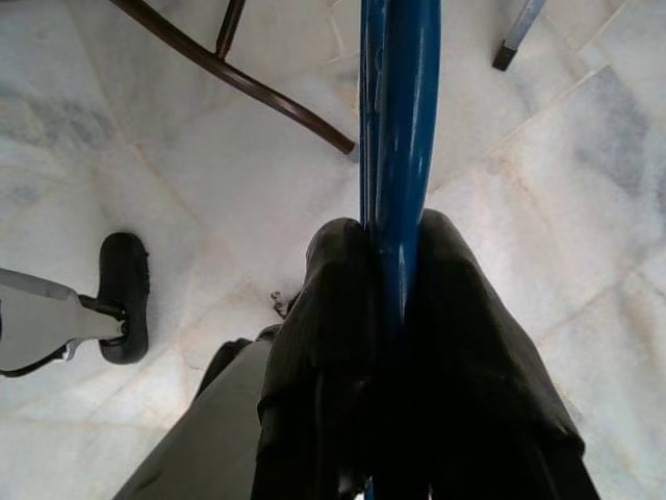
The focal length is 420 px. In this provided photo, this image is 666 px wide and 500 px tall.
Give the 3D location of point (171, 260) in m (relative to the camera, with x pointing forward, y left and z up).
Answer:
(0.623, 0.237, -0.027)

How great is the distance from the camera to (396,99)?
67 mm

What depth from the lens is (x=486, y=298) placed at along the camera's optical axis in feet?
0.206

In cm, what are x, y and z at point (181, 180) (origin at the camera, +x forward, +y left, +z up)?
(62.1, 22.1, 9.1)

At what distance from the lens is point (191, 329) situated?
62.2 centimetres

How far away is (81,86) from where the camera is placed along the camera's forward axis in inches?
24.50

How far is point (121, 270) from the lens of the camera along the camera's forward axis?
1.933 ft

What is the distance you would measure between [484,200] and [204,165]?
416mm

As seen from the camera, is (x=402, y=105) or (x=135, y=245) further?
(x=135, y=245)

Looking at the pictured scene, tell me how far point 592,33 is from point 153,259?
73.2cm

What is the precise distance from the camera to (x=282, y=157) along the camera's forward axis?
62.0cm

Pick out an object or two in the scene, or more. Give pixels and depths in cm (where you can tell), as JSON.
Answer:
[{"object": "blue hanger bar", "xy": [398, 95]}, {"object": "dark curved bar", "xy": [261, 89], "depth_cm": 51.4}, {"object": "small wheel", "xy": [125, 298], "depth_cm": 59.1}]

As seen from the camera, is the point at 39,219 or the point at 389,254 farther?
the point at 39,219

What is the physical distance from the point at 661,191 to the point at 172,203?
2.381ft

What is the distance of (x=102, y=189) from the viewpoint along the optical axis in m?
0.622

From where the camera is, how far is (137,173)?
621 millimetres

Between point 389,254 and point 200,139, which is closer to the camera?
point 389,254

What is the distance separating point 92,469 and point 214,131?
1.755 feet
